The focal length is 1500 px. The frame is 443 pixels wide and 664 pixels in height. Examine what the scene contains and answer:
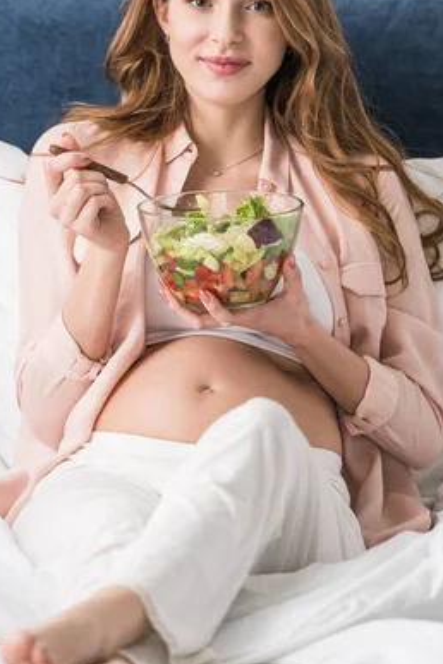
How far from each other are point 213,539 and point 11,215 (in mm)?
881

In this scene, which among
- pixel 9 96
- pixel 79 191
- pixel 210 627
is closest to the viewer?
pixel 210 627

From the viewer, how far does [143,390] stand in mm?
1915

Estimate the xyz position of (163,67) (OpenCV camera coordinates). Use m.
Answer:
(-0.08, -0.39, 2.18)

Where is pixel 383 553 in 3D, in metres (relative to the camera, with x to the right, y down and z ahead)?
(0.17, 0.24, 1.61)

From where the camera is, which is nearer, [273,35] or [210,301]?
[210,301]

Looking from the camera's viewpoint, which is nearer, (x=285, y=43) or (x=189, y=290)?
(x=189, y=290)

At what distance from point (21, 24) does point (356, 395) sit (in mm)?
797

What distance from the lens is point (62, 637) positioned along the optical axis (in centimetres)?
135

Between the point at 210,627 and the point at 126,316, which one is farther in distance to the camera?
the point at 126,316

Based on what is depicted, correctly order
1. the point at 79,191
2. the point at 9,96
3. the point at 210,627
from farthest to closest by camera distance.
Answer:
the point at 9,96
the point at 79,191
the point at 210,627

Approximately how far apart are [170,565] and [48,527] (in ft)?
1.02

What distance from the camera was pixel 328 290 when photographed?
204 cm

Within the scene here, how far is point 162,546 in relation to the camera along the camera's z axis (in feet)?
4.81

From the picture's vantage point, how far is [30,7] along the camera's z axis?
89.9 inches

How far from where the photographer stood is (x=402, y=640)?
1.46 metres

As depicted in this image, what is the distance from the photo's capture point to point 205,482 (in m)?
1.53

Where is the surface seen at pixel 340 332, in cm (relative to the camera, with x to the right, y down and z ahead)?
(16, 0, 205)

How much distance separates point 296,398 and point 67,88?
2.18 ft

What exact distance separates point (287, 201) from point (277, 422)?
321 mm

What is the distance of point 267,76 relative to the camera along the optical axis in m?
2.04

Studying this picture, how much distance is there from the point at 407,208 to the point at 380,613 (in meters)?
0.76

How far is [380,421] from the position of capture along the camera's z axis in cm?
198
